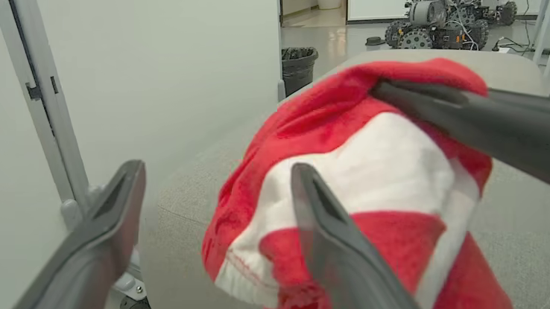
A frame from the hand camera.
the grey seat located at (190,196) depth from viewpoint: 21.2 inches
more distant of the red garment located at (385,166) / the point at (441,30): the point at (441,30)
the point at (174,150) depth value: 39.8 inches
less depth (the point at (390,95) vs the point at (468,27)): the point at (390,95)
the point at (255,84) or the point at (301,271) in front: the point at (301,271)
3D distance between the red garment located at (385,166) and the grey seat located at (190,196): 18.2 inches
